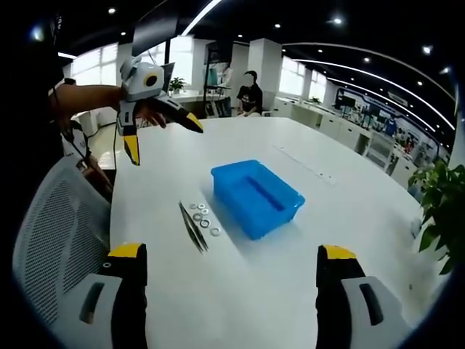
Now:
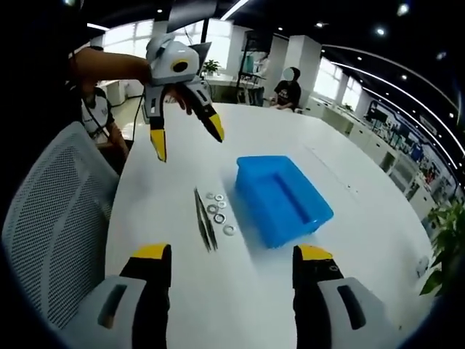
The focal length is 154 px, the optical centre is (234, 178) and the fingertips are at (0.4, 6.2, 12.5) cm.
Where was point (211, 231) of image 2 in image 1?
[200, 235]
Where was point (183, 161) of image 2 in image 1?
[163, 179]
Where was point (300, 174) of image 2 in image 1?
[270, 173]
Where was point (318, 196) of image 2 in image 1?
[289, 189]
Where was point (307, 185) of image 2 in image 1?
[278, 181]
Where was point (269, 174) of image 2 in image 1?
[242, 178]
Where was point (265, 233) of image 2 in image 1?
[247, 228]
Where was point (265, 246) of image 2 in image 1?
[249, 240]
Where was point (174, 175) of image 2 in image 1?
[157, 193]
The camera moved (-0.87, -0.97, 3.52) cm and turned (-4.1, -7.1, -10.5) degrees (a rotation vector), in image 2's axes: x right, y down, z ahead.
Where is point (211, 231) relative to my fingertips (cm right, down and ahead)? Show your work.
Same point in image 1: (200, 235)
Lens distortion: too large to triangulate
Estimated depth ≈ 22.0 cm
Right of the camera ≈ -3.4 cm
Down from the camera ≈ 8.0 cm
From the fingertips = (right, down, depth) − fingertips = (-3.4, 8.0, 22.0) − (0.4, 6.2, 12.5) = (-3.8, 1.8, 9.5) cm
Would the fingertips close on that exact spot? no
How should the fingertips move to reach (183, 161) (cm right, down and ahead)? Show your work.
Same point in image 1: (163, 179)
Lens distortion: small
With the camera's turn undone = (163, 179) rotated by (4.1, 7.1, 10.5) degrees = (187, 157)
Parallax in x = 187 − 183 = 4 px, too small to triangulate
Estimated depth ≈ 33.7 cm
Right of the camera ≈ -11.6 cm
Down from the camera ≈ -3.9 cm
From the fingertips = (right, down, depth) − fingertips = (-11.6, -3.9, 33.7) − (0.4, 6.2, 12.5) = (-12.0, -10.1, 21.2) cm
Would the fingertips close on that exact spot? no
